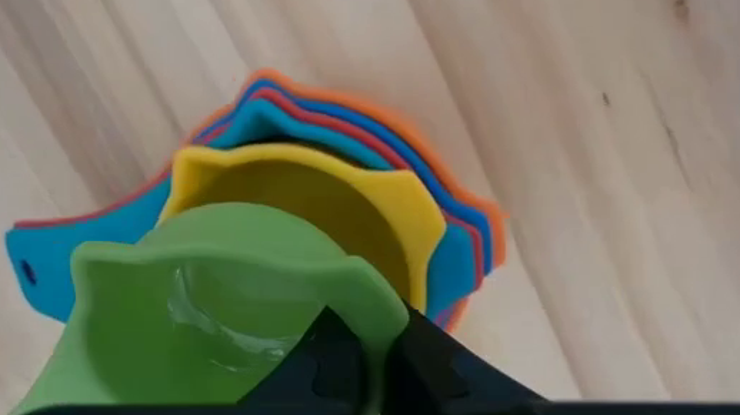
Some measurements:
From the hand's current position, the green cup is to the left.
